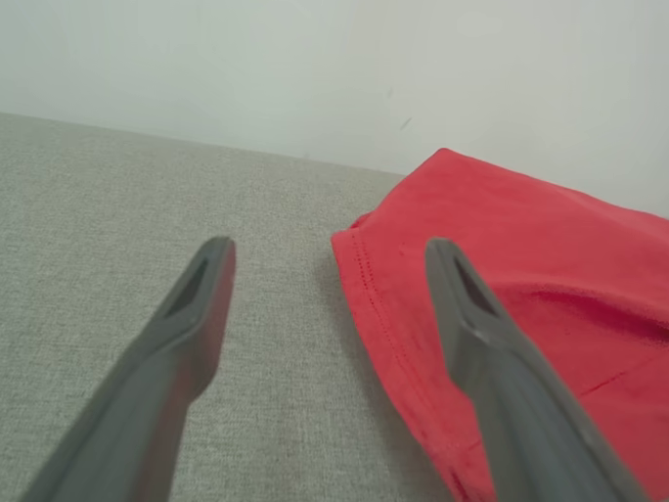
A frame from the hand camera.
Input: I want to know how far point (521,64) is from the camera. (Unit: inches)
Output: 23
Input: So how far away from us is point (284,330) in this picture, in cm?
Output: 24
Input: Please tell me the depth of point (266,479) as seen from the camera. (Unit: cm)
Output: 18
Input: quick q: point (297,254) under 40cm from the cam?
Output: yes
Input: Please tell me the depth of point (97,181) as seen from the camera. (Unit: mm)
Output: 314
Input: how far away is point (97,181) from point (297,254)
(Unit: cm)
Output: 15
